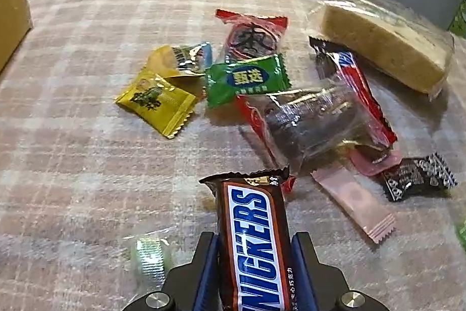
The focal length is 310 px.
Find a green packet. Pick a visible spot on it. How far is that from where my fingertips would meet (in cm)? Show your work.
Where the fingertips would meet: pixel (254, 242), depth ≈ 13.1 cm
Green packet: pixel (259, 75), depth ≈ 16.7 cm
Forward = object depth − fingertip depth = 16.7 − 13.1 = 3.6 cm
Right of the fingertips ≈ 0.3 cm
Down from the fingertips ≈ -8.2 cm
Straight-line distance = √(forward² + right² + down²) = √(3.6² + 0.3² + (-8.2)²) = 9.0 cm
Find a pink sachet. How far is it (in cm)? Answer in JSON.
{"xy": [357, 203], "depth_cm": 14.8}
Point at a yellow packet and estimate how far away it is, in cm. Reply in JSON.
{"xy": [150, 97], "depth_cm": 16.3}
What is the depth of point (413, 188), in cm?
16.0
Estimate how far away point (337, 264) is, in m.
0.131
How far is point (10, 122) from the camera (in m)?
0.147
